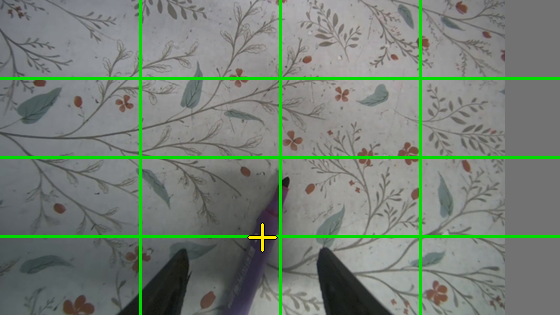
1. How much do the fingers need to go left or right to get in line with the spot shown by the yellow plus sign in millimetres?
Right: 7 millimeters.
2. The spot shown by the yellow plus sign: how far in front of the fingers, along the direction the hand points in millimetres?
19 millimeters.
